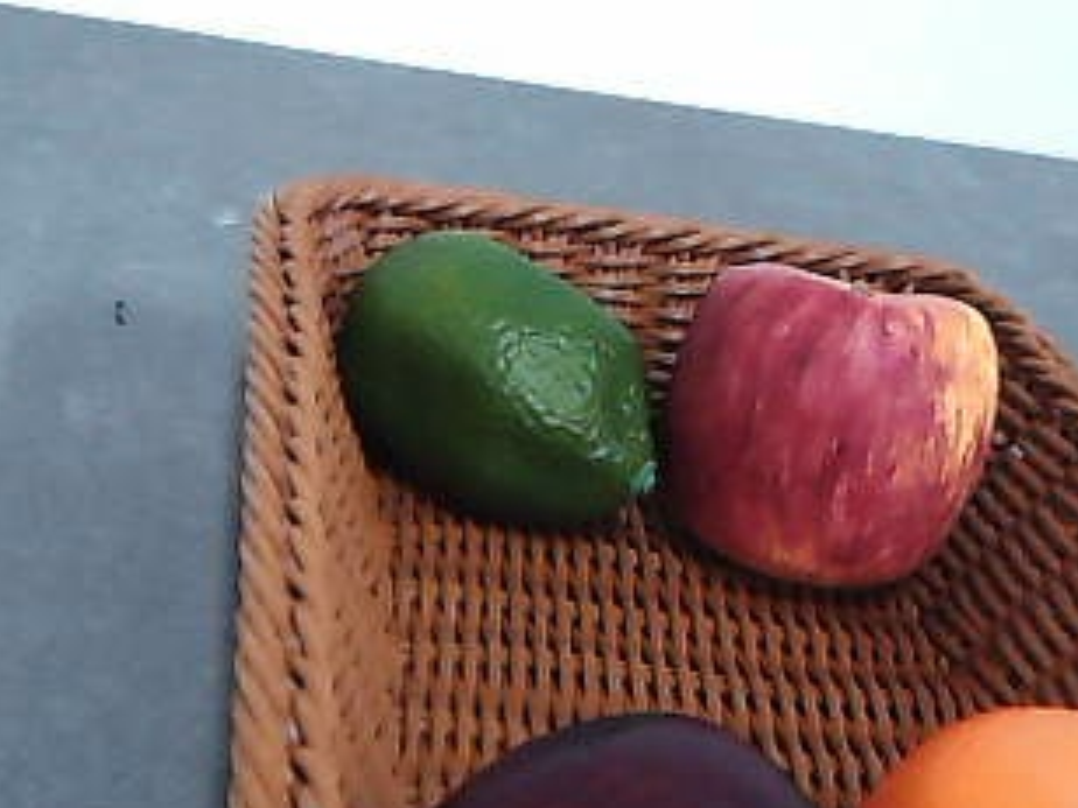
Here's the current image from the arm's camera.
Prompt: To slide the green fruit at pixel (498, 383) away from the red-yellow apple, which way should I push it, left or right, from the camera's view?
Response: left

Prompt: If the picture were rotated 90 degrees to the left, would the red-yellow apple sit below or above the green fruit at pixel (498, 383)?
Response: above

